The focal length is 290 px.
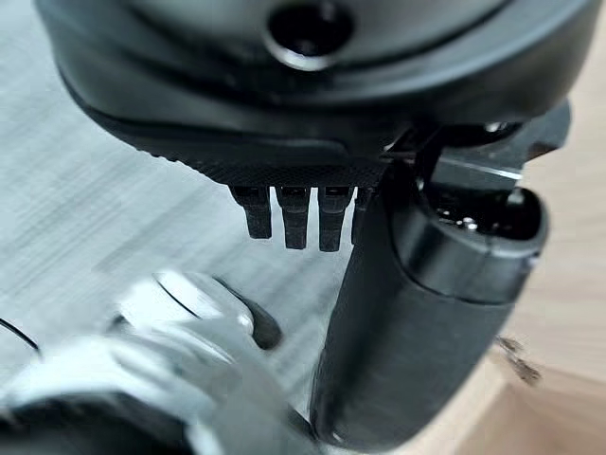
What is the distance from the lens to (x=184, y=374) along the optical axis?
108 mm

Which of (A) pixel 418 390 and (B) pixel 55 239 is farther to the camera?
(B) pixel 55 239

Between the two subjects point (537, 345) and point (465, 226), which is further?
point (537, 345)

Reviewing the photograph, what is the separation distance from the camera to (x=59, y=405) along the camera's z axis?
7.8 cm

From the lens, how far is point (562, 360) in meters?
0.37

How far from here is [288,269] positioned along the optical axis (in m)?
0.52

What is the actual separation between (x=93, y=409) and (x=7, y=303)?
1.859ft

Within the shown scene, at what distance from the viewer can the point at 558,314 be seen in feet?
1.12

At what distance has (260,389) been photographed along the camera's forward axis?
132 millimetres

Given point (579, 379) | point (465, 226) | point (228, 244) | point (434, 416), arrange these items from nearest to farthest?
1. point (465, 226)
2. point (434, 416)
3. point (579, 379)
4. point (228, 244)

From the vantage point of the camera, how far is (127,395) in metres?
0.09

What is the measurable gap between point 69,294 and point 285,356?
36.8 centimetres

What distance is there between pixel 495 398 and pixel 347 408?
552 mm

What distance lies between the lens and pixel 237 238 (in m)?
0.51

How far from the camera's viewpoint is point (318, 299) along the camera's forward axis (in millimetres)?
525

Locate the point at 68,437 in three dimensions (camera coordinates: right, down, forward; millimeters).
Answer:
(-62, 50, 71)

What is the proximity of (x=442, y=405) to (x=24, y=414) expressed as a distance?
10.6 centimetres

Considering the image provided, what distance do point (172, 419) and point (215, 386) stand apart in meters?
0.02

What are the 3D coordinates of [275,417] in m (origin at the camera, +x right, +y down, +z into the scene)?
(-0.017, 0.074, 0.120)

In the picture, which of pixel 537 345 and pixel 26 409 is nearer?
pixel 26 409

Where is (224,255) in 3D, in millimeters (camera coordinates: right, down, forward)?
(-160, 29, 500)

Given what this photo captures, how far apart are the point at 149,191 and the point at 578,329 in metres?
0.63

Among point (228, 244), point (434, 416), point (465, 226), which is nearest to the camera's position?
point (465, 226)
